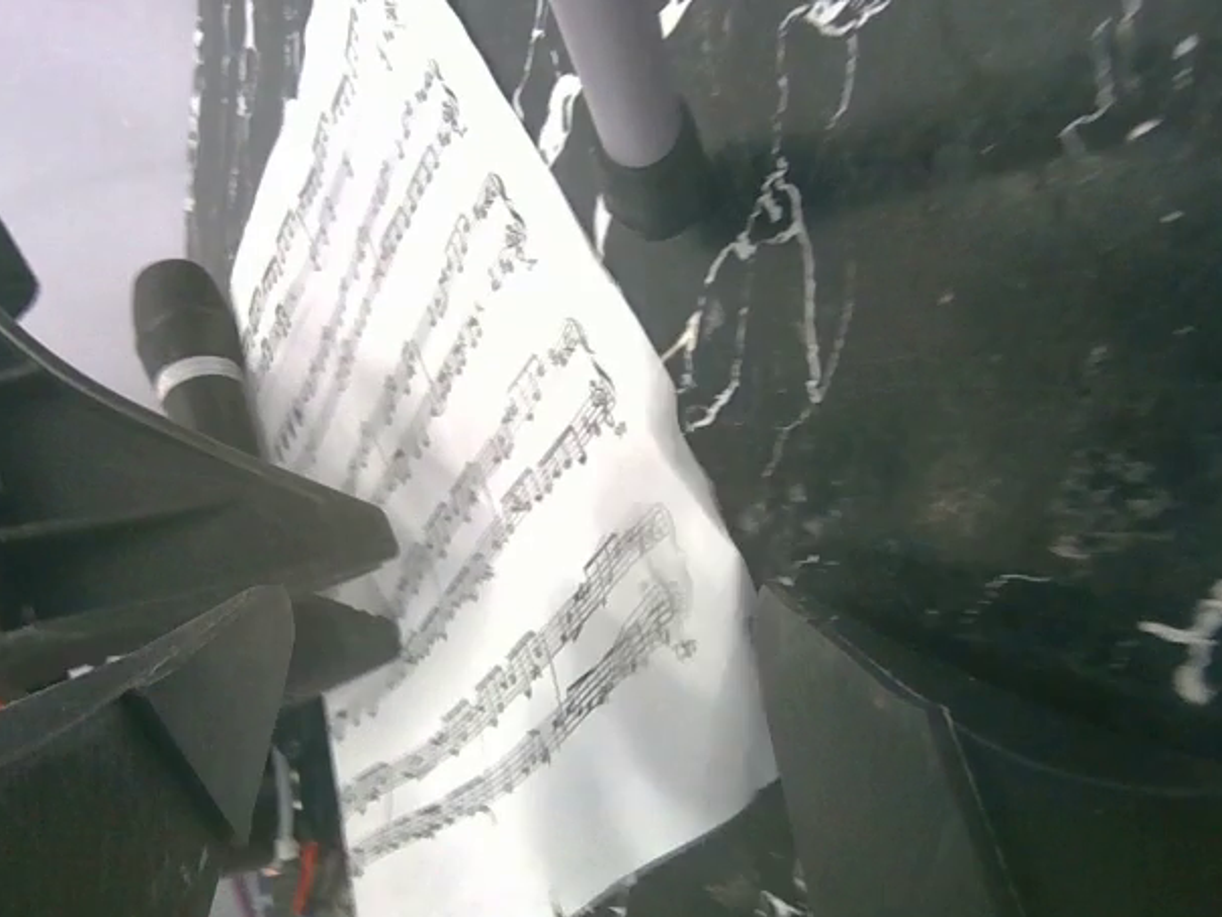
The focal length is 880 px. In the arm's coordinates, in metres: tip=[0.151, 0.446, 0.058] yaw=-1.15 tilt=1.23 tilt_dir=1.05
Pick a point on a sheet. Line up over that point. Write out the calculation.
Sheet: pixel (553, 743)
Going straight down, the gripper lands at: (681, 583)
Error right in the picture ≈ -0.041 m
Error up in the picture ≈ -0.041 m
Picture right, in the arm's axes = (cos(yaw), sin(yaw)) = (cos(-1.15), sin(-1.15)) = (0.408, -0.913)
Picture up, in the arm's axes = (-sin(yaw), cos(yaw)) = (0.913, 0.408)
Move = error right × picture right + error up × picture up = -0.041 × (0.408, -0.913) + (-0.041) × (0.913, 0.408) = (-0.054, 0.021) m
Goal = tip + move = (0.151, 0.446) + (-0.054, 0.021) = (0.097, 0.467) m
Length of the move = √((-0.054)² + 0.021²) = 0.058 m
Lined up before moving (within 0.02 m)? 0.058 ≥ 0.02, so no
